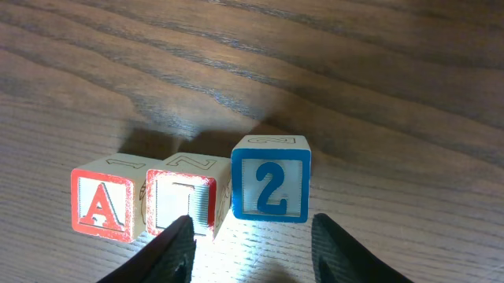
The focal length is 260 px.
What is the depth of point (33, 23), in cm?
13.1
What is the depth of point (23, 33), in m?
0.132
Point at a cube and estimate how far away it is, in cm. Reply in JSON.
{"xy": [187, 180], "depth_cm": 10.1}
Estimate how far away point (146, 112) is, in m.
0.131
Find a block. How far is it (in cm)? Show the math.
Pixel: (107, 181)
Edge pixels: (71, 186), (144, 201)
Size in pixels = √((144 − 71)² + (201 − 186)²) = 75 px
Actual size ≈ 3.2 cm
Depth = focal length × actual size / size in pixels = 260 × 3.2 / 75 = 11.1 cm
